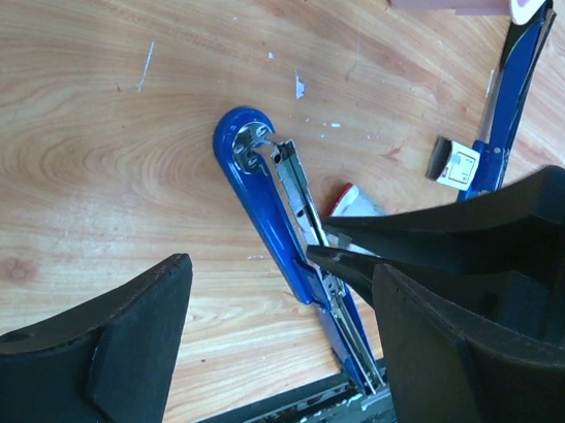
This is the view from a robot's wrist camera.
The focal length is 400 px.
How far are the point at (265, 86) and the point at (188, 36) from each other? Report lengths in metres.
0.052 metres
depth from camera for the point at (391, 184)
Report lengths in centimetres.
33.5 centimetres
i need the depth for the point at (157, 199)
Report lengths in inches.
8.0 inches
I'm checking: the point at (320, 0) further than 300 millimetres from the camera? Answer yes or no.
no
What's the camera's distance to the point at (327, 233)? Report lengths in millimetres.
225 millimetres
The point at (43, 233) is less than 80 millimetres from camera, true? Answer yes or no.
no
